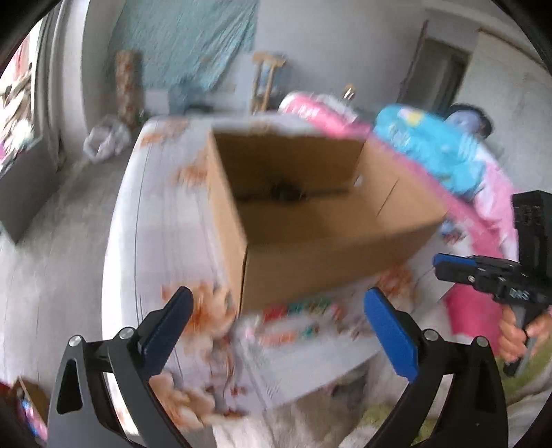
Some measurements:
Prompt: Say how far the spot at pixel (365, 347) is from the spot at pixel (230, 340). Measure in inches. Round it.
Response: 6 in

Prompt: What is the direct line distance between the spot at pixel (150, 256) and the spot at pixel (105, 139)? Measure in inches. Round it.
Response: 61 in

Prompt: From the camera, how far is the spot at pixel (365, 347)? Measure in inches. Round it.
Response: 8 in

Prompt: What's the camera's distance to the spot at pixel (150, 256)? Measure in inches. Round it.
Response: 9 in

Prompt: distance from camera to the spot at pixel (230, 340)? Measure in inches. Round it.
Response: 8 in

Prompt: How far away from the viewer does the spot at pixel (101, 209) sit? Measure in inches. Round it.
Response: 33 in

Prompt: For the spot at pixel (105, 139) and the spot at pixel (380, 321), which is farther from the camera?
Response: the spot at pixel (105, 139)

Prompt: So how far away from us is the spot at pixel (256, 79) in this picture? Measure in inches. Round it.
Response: 48 in

